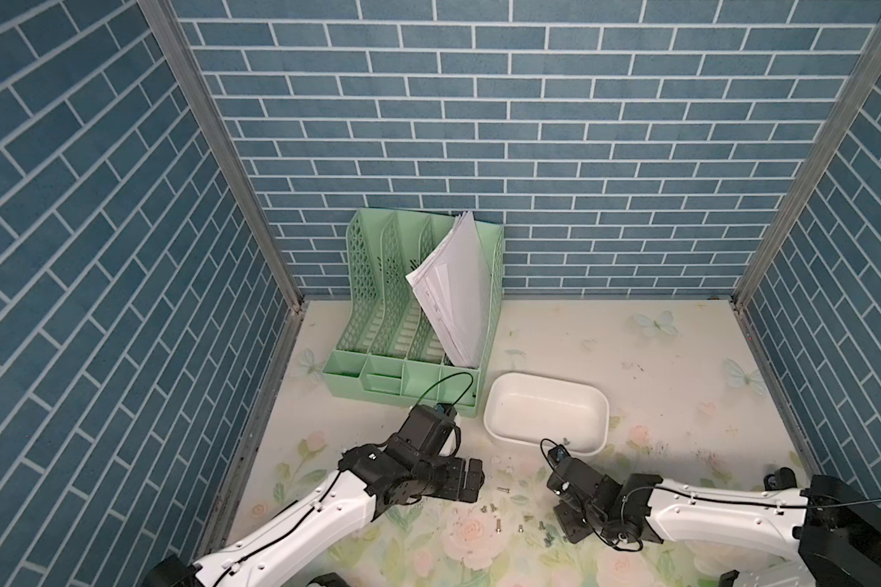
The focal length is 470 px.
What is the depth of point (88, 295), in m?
0.64
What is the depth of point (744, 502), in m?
0.52
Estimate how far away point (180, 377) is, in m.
0.82
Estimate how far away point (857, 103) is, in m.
0.86
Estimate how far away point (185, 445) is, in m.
0.83
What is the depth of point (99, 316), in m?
0.65
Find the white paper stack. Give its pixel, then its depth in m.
(451, 284), 0.923 m
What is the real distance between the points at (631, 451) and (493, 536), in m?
0.33
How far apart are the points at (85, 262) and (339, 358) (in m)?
0.47
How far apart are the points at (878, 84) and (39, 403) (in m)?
1.36
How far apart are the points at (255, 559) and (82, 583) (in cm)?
38.5
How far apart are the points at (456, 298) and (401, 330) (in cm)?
27.0
